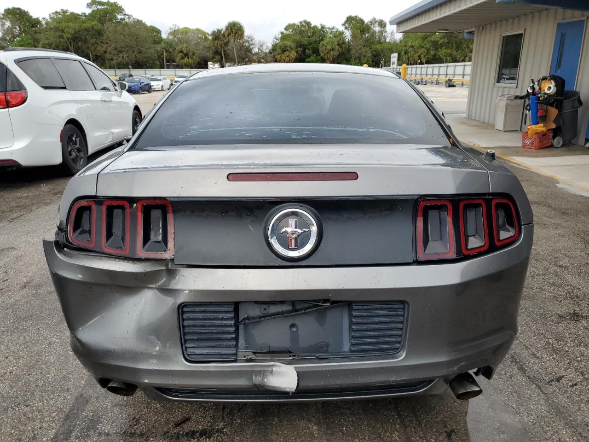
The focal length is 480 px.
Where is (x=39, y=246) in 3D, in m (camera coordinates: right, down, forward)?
(-2.40, 0.24, 4.52)

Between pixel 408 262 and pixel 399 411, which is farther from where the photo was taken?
pixel 399 411

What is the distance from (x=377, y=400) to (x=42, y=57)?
22.5ft

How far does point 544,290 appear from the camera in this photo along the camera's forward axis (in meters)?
3.51

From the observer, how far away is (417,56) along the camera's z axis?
79.9 meters

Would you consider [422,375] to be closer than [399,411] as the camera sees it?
Yes

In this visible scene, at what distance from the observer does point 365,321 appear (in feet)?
5.49

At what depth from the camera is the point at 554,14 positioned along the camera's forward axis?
34.8 ft

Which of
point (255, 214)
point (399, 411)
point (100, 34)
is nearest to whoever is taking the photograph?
point (255, 214)

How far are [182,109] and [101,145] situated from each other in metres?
6.10

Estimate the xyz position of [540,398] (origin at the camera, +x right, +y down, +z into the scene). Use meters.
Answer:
(1.19, 0.86, 2.31)

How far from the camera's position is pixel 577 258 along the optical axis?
412 cm

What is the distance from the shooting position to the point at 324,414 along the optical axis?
222 cm

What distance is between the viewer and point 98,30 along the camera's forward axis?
78.4m

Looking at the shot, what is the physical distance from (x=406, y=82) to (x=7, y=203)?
5.38 meters

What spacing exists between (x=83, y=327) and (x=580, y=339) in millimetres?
2722

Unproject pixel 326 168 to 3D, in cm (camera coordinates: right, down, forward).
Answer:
(11, -18, 167)

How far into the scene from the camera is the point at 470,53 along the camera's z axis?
73812 millimetres

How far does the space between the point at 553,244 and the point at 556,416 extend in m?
2.63

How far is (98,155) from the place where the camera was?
9664 mm

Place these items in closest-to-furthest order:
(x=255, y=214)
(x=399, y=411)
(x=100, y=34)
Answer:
(x=255, y=214), (x=399, y=411), (x=100, y=34)

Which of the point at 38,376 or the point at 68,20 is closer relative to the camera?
the point at 38,376

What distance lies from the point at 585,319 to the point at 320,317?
2.28m
